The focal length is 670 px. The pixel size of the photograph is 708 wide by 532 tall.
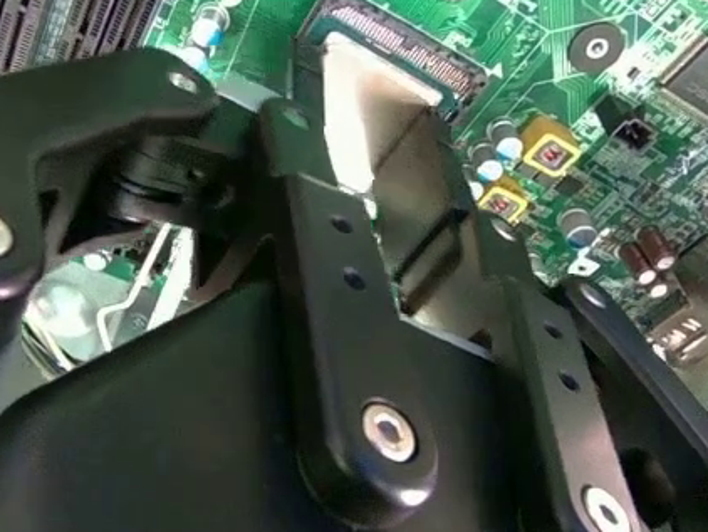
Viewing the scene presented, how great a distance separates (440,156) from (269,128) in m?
0.044

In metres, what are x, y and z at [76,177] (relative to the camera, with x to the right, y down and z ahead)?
(-0.040, -0.013, 0.093)

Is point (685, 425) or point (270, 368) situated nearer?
point (270, 368)

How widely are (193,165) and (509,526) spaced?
71 mm

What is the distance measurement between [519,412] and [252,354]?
0.036 m

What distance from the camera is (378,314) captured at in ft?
0.278

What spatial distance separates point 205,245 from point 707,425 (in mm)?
88

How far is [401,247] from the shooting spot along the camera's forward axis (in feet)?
0.452

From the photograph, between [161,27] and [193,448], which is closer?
[193,448]

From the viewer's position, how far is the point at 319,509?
6.7 centimetres

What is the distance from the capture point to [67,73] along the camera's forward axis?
95 mm

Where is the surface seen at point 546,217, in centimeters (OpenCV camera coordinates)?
(5.2, -1.3, 18.5)

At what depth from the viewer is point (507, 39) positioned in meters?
0.148

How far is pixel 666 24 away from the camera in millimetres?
147

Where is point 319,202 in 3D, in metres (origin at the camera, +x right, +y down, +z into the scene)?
(-0.005, -0.009, 0.097)

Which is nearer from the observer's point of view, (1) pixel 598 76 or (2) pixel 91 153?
(2) pixel 91 153

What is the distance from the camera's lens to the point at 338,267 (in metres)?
0.088

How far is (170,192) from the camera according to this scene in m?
0.110

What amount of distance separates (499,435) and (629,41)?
0.104 meters

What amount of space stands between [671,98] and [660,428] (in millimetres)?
86

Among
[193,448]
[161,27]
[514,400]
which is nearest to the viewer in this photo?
[193,448]

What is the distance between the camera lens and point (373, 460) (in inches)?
2.61

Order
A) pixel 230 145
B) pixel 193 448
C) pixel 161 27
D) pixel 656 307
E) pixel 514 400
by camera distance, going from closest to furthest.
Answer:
pixel 193 448 < pixel 514 400 < pixel 230 145 < pixel 161 27 < pixel 656 307
